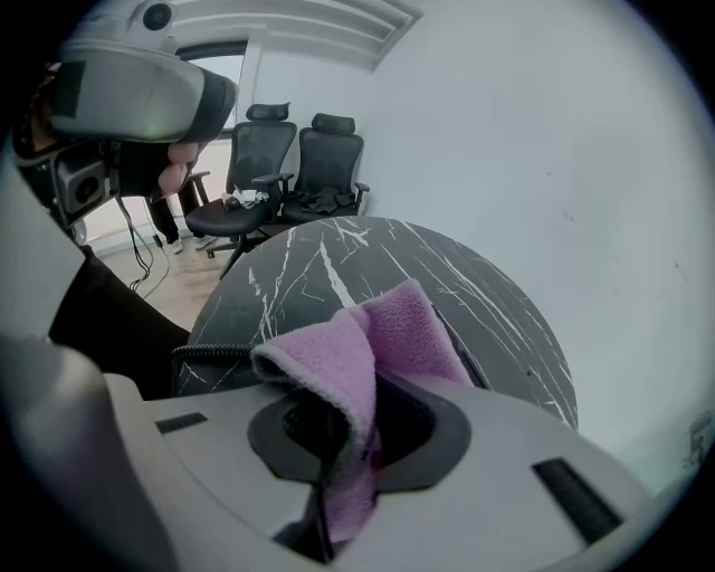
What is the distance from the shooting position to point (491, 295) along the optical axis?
359mm

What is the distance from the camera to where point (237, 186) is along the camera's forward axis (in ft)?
3.096

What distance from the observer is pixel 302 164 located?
1112mm

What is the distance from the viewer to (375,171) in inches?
42.96

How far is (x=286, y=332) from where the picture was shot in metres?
0.191

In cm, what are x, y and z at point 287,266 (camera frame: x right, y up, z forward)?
(-12.5, 3.1, 27.0)

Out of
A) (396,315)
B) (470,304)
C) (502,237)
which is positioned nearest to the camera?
(396,315)

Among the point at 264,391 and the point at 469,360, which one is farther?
the point at 469,360

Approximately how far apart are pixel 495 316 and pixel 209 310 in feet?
1.675

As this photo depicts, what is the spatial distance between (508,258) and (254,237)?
4.909 feet

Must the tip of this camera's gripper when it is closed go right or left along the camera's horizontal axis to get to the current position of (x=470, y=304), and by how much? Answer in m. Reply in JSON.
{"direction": "right", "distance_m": 0.234}

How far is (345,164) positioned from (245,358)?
4.792ft

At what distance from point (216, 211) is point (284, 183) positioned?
479mm

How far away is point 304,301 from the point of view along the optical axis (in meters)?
0.231

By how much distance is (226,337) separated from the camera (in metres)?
0.164

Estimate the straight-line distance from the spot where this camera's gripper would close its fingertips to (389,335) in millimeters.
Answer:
32

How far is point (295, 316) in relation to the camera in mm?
210

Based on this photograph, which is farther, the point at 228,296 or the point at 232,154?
the point at 232,154

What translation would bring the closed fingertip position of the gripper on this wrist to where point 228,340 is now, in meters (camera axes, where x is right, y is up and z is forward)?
(-0.150, -0.012, 0.057)

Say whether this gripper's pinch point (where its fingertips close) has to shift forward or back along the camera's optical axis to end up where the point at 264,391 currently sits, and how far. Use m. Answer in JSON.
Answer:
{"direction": "back", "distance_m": 0.042}

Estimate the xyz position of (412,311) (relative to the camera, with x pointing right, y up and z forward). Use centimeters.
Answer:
(3.5, -1.8, 11.3)

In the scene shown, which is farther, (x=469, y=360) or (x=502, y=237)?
(x=502, y=237)

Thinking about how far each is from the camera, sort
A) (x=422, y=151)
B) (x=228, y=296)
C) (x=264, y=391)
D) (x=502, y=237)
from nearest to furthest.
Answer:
(x=264, y=391), (x=228, y=296), (x=502, y=237), (x=422, y=151)

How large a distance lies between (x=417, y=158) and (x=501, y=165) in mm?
457

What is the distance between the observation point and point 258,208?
35.82 inches

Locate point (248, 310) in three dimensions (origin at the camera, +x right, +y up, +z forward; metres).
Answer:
(-0.149, -0.033, 0.197)

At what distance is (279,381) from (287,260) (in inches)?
9.55
